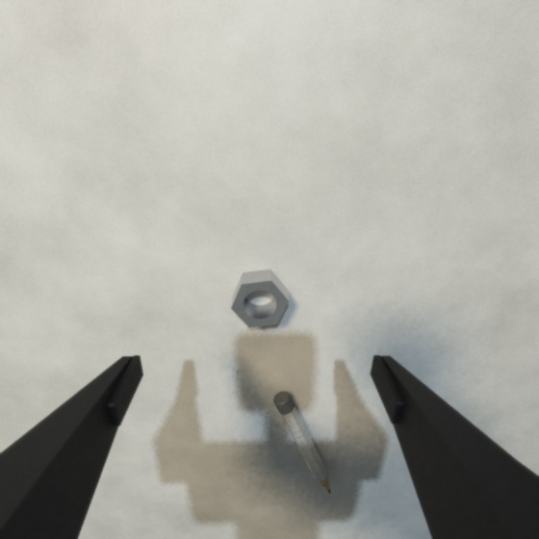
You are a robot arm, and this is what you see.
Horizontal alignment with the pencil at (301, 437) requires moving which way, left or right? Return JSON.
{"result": "right"}

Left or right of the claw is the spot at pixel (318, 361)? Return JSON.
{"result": "right"}

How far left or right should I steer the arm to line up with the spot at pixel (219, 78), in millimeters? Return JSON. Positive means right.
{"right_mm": -15}

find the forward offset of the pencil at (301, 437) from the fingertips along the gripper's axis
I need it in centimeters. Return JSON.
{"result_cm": 5.5}

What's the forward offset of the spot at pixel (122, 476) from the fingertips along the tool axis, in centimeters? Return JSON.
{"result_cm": 6.4}

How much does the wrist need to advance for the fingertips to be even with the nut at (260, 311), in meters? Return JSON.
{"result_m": 0.058}

